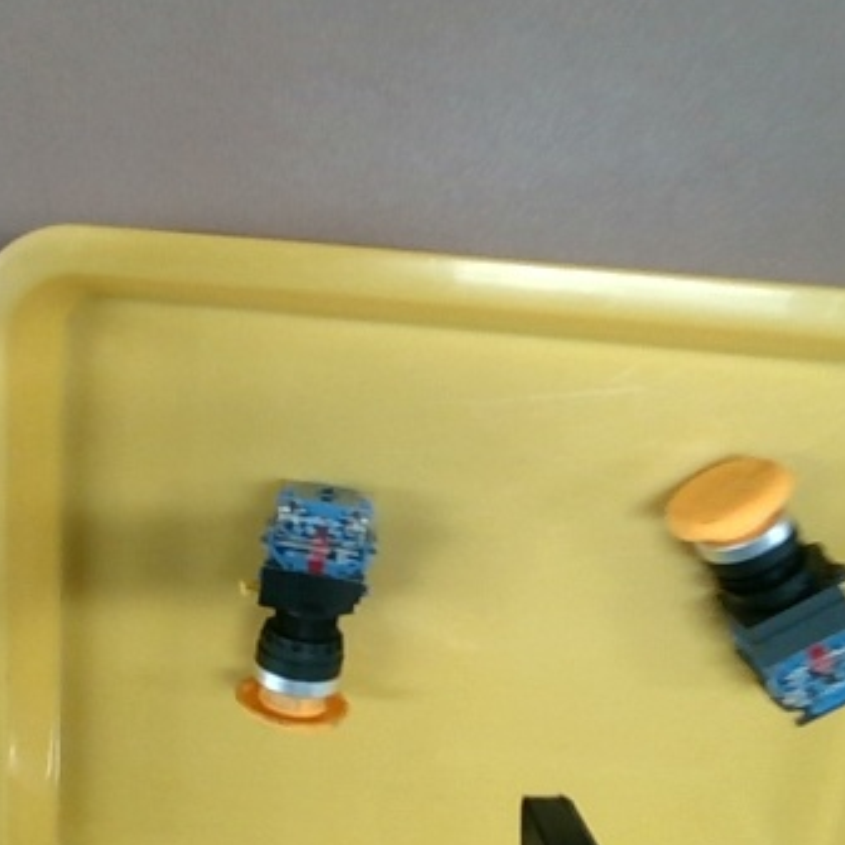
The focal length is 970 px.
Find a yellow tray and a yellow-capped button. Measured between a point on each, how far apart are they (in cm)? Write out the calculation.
Yellow tray: pixel (520, 409), depth ~ 31.0 cm
Yellow-capped button: pixel (735, 497), depth ~ 29.4 cm
Offset in the image plane ~ 6.8 cm
Depth offset = 31.0 - 29.4 = 1.6 cm
Distance = sqrt(offset in the image plane**2 + depth offset**2) = sqrt(6.8**2 + 1.6**2) = 7.0 cm
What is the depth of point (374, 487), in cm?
32.1
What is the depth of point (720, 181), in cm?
28.6
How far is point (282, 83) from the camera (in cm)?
29.0
